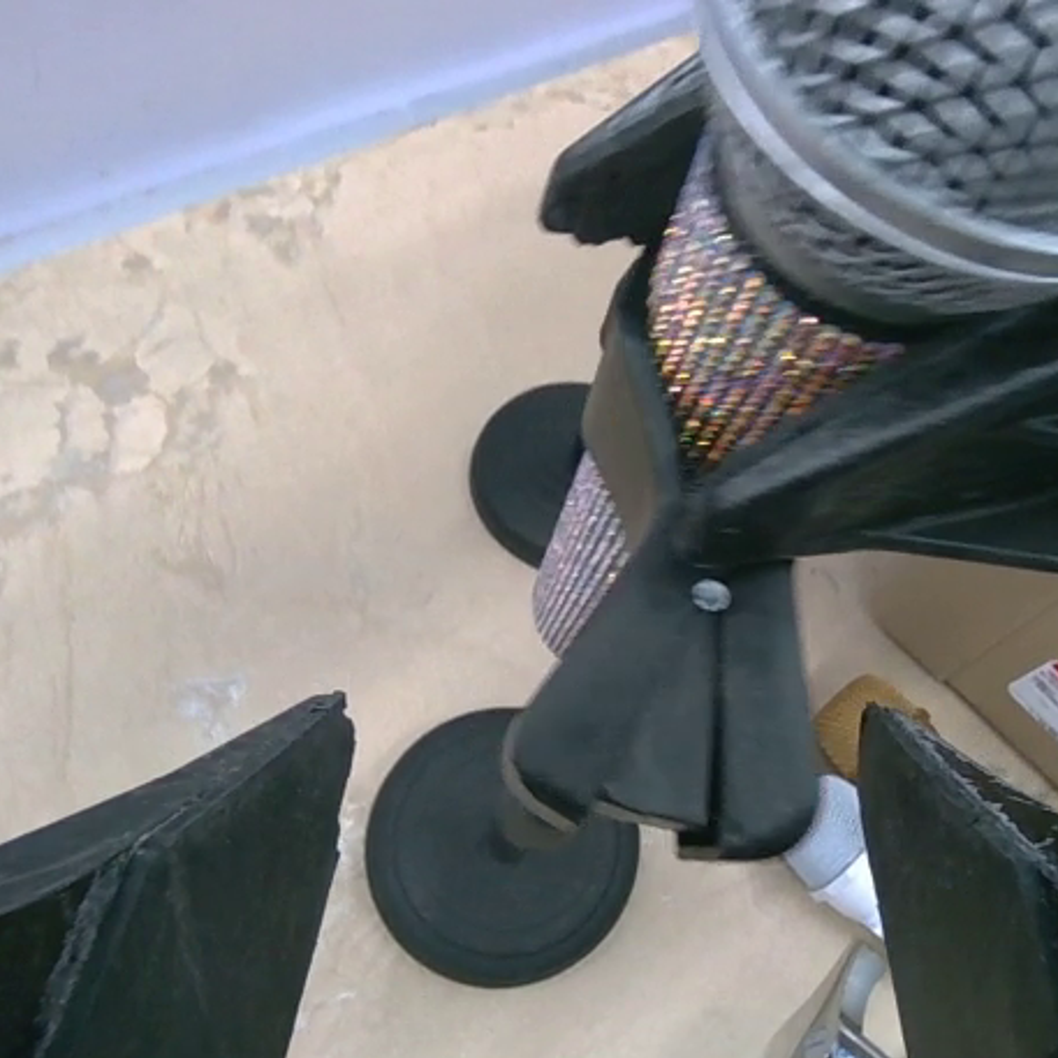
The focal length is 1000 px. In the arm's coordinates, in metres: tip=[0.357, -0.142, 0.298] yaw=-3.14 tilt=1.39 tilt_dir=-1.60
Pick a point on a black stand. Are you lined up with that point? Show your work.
Black stand: at (679, 698)
Spot straight below the gripper: (605, 727)
Offset right in the picture ≈ 0.003 m
Offset up in the picture ≈ -0.010 m (as if seen from straight overhead; perspective puts the point's pixel above the landing spot)
Picture right, in the arm's axes = (cos(yaw), sin(yaw)) = (cos(-3.14), sin(-3.14)) = (-1.000, -0.002)
Picture up, in the arm's axes = (-sin(yaw), cos(yaw)) = (0.002, -1.000)
Move = offset right · picture right + offset up · picture up = 0.003 · (-1.000, -0.002) + (-0.010) · (0.002, -1.000) = (-0.003, 0.010) m
Goal = tip + move = (0.357, -0.142) + (-0.003, 0.010) = (0.354, -0.132) m
Distance to move = √((-0.003)² + 0.010²) = 0.010 m
Lined up (within 0.02 m)? 0.010 < 0.02, so yes
